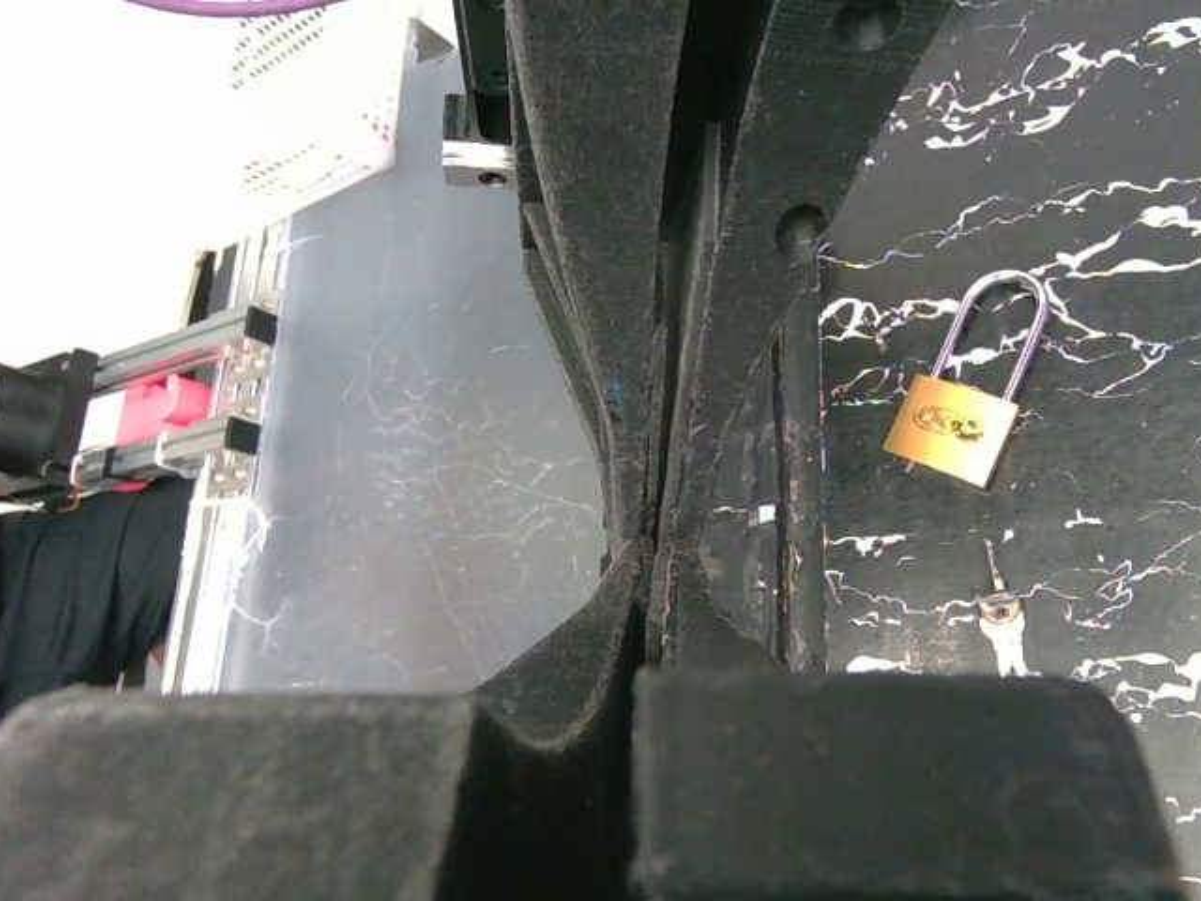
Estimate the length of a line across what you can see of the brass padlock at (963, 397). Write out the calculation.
Physical size ≈ 11.7 cm
Opposite edges: (935, 468), (1016, 270)
Size in pixels = √((1016 - 935)² + (468 - 270)²) = 214 px
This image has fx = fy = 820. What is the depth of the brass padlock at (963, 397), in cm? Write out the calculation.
Depth = focal length × physical size / size in pixels = 820 × 11.7 / 214 = 44.8 cm
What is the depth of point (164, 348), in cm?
81.2
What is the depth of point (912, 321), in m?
0.458
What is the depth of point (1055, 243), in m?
0.430
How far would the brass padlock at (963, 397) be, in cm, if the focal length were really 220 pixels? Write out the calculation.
Depth = focal length × physical size / size in pixels = 220 × 11.7 / 214 = 12.0 cm
